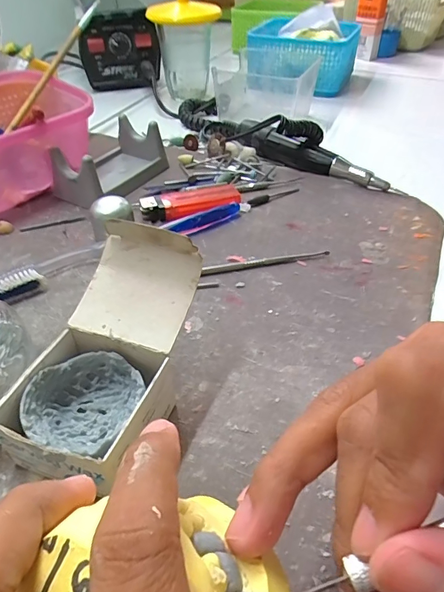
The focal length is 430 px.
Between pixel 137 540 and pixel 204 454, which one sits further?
pixel 204 454

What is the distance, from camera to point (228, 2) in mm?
857

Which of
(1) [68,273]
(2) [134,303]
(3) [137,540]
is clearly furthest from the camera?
(1) [68,273]

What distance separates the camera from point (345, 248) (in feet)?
1.002

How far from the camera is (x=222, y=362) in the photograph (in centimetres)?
23.0

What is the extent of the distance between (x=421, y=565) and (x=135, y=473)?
0.064 meters

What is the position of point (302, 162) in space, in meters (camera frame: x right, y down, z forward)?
(0.073, -0.121, 0.389)

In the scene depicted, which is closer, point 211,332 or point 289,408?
point 289,408

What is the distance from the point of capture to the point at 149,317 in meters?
0.199

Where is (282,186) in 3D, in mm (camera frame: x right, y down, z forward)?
(53, -95, 371)

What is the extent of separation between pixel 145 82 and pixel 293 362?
48.1 cm

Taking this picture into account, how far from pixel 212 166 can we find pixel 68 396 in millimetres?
262

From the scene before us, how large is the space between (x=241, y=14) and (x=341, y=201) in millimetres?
492

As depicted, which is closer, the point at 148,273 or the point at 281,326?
the point at 148,273

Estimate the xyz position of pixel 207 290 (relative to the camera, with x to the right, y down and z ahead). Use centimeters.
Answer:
(-0.9, -0.3, 27.2)

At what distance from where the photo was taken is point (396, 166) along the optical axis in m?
0.803

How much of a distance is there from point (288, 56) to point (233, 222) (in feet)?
1.018

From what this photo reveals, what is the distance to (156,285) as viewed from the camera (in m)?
0.207

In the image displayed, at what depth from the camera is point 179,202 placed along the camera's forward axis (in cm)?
34.3

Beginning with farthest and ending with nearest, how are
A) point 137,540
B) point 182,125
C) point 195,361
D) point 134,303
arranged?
point 182,125 → point 195,361 → point 134,303 → point 137,540

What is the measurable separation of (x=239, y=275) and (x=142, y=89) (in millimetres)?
403

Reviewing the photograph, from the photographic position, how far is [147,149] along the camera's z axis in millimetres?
395

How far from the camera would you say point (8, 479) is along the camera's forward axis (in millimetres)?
183
